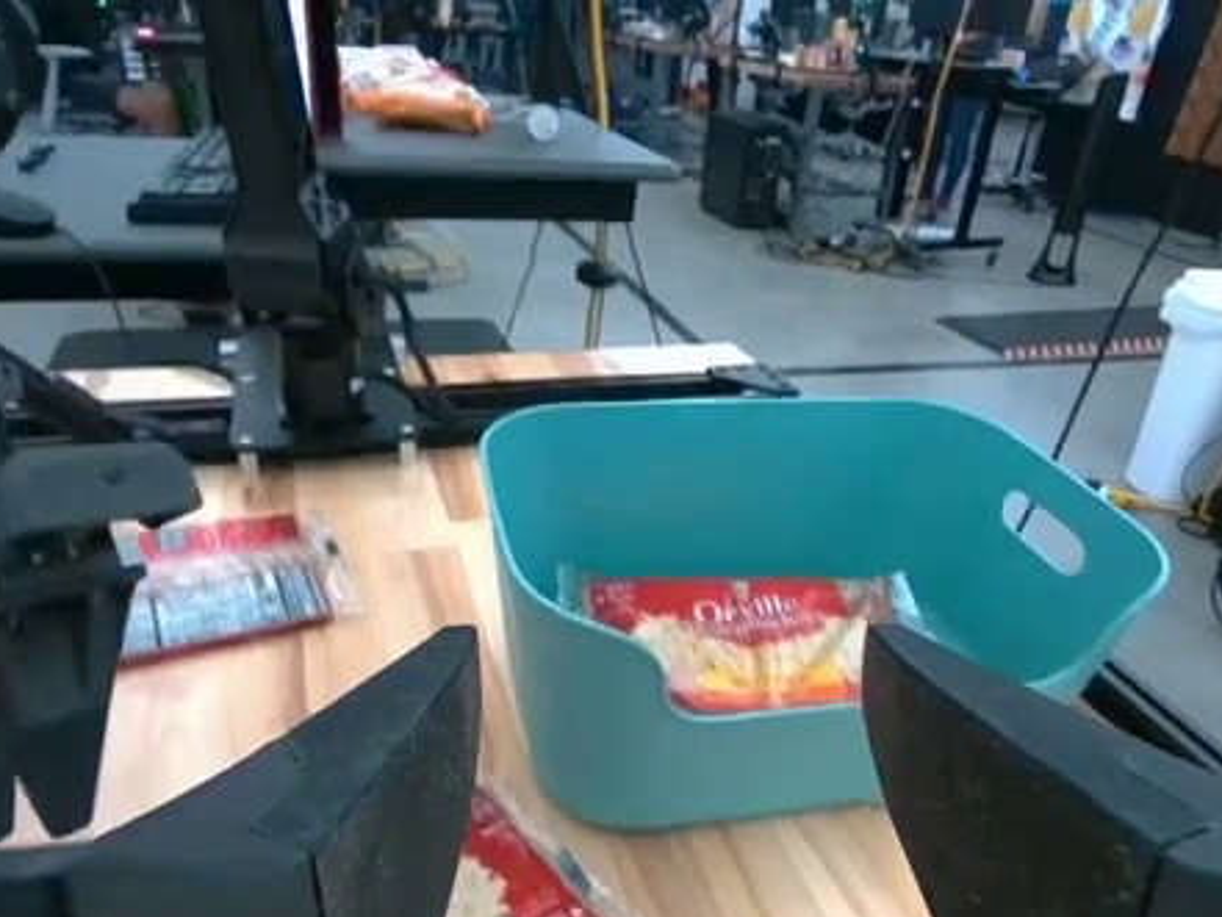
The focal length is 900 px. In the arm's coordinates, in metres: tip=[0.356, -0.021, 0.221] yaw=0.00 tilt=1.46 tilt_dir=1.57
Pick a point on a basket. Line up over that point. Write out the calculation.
Basket: pixel (821, 497)
Spot straight below the gripper: below the image
Gap right in the image ≈ 0.127 m
Gap up in the image ≈ 0.364 m
Image right, in the arm's axes = (cos(yaw), sin(yaw)) = (cos(0.00), sin(0.00)) = (1.000, 0.000)
Image up, in the arm's axes = (-sin(yaw), cos(yaw)) = (0.000, 1.000)
Move = gap right × image right + gap up × image up = 0.127 × (1.000, 0.000) + 0.364 × (0.000, 1.000) = (0.127, 0.364) m
New position = tip + move = (0.356, -0.021) + (0.127, 0.364) = (0.483, 0.343) m
Length of the move = √(0.127² + 0.364²) = 0.386 m
Lined up before the move (within 0.02 m)? 0.386 ≥ 0.02, so no
